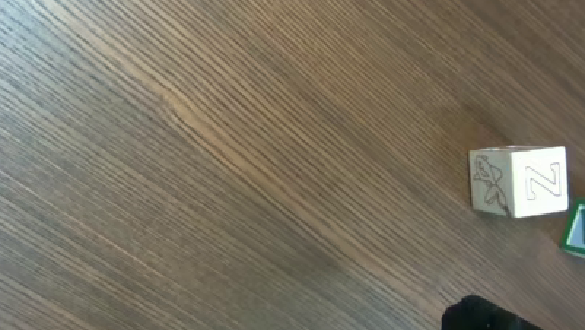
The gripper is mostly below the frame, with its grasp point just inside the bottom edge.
Distance from the claw tips to the small wooden cube at x=520, y=189 is estimated at 7.0 inches.
